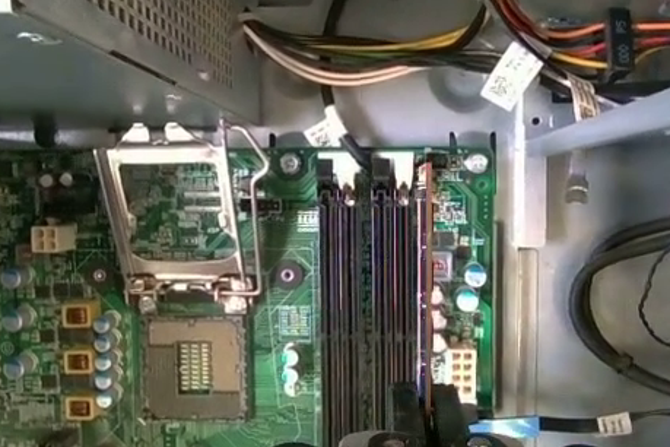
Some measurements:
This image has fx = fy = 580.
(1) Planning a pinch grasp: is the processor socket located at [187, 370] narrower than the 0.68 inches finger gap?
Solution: No
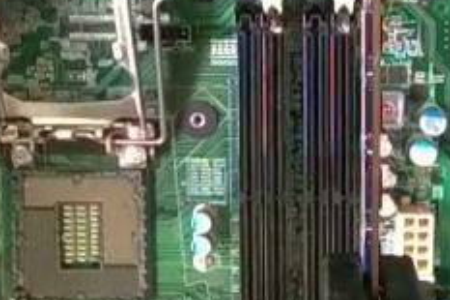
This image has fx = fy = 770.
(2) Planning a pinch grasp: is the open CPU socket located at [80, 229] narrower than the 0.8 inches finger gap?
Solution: No
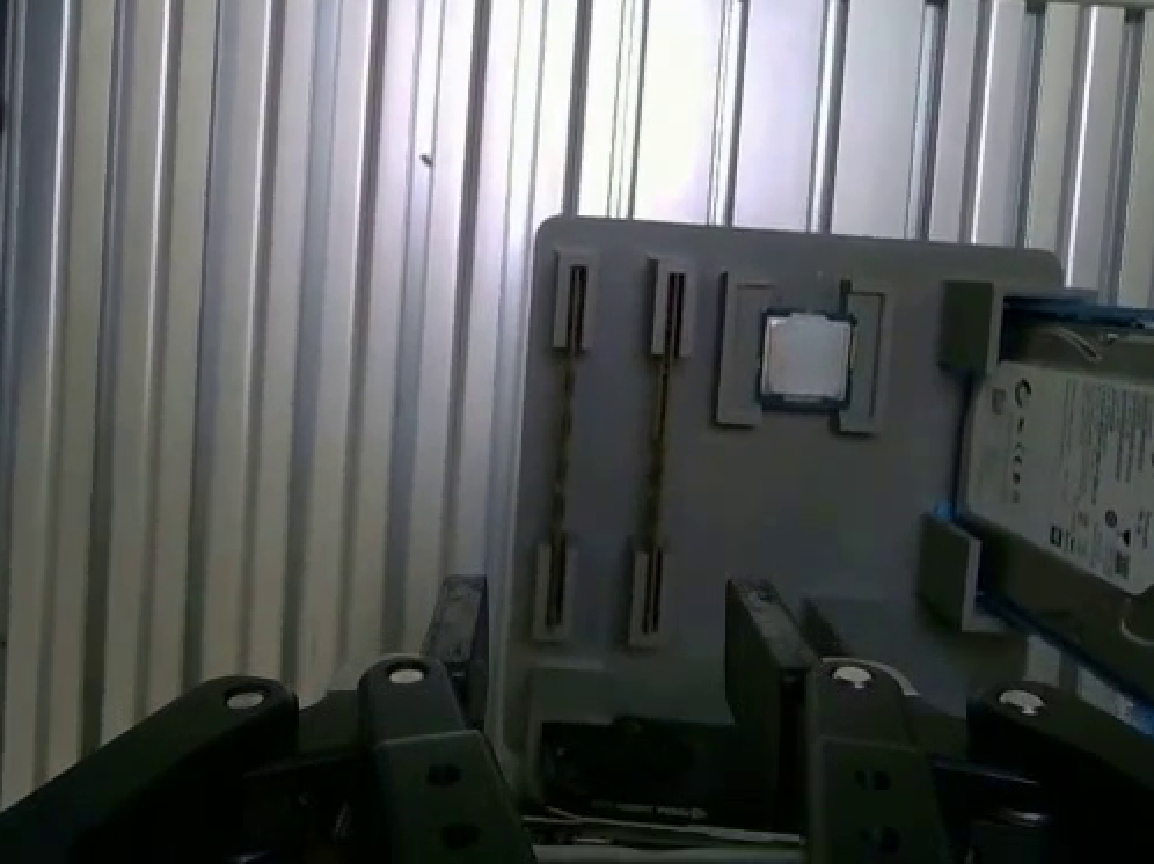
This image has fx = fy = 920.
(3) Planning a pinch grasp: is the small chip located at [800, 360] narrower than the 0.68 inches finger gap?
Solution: No
